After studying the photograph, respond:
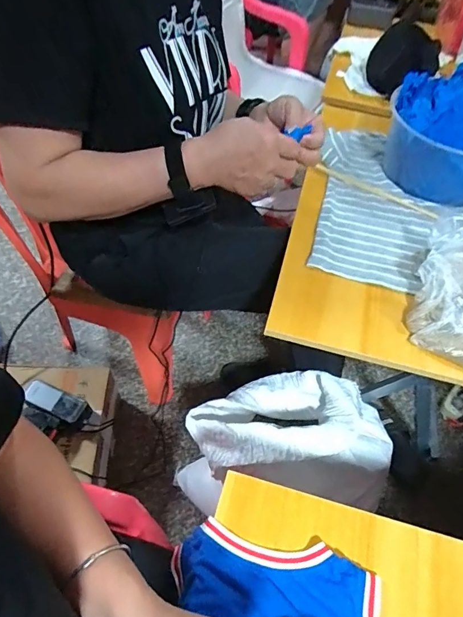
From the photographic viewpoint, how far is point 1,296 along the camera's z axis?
4.440ft

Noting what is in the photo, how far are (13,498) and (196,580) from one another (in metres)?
0.187

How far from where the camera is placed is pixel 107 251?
0.680m

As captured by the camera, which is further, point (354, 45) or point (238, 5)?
point (238, 5)

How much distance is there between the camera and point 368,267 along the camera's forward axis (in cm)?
60.8

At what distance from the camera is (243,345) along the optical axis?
1.182 meters

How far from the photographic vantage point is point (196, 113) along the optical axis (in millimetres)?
632

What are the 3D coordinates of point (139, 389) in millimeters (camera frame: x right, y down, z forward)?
(-258, 232, 1061)

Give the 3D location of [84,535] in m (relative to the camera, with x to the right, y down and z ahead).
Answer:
(-0.113, 0.174, 0.274)

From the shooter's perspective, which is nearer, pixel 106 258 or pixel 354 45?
pixel 106 258

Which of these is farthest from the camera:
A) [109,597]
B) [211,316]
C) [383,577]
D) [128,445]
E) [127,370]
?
[211,316]

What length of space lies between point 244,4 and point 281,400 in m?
1.793

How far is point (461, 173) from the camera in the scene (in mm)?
713

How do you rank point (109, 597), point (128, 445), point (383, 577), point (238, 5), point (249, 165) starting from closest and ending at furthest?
1. point (109, 597)
2. point (383, 577)
3. point (249, 165)
4. point (128, 445)
5. point (238, 5)

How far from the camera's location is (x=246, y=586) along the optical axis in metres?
0.336

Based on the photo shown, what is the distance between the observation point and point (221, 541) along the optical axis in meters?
0.363

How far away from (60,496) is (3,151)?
1.503ft

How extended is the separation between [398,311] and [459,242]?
0.118m

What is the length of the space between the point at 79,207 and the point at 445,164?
593 millimetres

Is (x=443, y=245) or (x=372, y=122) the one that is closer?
(x=443, y=245)

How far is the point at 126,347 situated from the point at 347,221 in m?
0.733

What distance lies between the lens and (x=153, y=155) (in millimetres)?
537

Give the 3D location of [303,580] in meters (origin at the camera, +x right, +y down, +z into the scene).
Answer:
(0.069, 0.262, 0.341)
